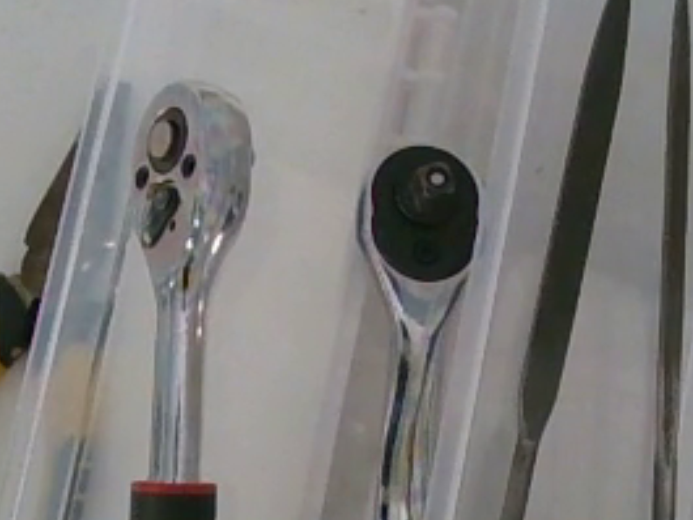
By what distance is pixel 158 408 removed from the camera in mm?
214

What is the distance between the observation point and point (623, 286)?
0.186 meters

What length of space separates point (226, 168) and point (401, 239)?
3.9 cm

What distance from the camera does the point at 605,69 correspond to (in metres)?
0.192

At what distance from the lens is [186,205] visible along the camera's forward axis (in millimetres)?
215

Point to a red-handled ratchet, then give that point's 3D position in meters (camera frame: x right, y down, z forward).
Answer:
(173,508), at (-0.035, 0.050, 0.204)

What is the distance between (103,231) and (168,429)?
0.061 meters

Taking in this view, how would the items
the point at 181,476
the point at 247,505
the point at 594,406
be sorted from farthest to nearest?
the point at 247,505 > the point at 181,476 > the point at 594,406

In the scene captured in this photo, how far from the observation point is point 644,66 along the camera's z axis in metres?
0.195

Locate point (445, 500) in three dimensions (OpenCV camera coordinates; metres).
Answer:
(0.017, 0.041, 0.172)

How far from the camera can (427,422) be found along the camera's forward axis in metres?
0.208

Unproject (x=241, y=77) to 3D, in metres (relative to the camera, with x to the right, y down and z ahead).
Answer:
(-0.031, -0.054, 0.312)

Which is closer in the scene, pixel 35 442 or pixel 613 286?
pixel 613 286

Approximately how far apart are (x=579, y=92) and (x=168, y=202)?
0.086 m

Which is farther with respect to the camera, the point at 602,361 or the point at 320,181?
the point at 320,181

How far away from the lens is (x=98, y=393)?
0.297 metres

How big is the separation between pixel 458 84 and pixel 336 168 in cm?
7.3

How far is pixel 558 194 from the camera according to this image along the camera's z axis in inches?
7.45
